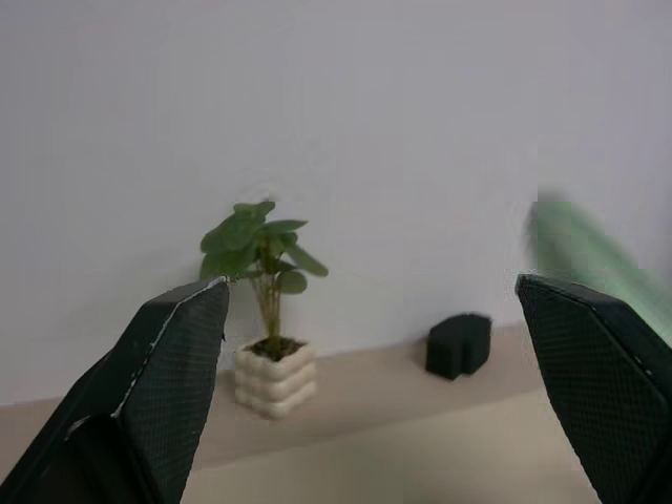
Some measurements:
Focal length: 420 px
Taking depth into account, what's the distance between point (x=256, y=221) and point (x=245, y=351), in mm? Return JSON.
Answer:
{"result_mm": 188}
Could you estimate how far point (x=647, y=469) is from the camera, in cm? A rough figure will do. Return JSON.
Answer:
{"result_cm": 6}
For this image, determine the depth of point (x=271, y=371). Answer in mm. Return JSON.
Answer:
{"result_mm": 532}
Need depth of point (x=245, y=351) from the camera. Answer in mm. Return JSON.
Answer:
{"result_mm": 571}
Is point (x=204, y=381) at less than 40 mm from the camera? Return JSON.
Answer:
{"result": false}
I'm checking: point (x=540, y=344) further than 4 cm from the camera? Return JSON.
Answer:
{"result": true}
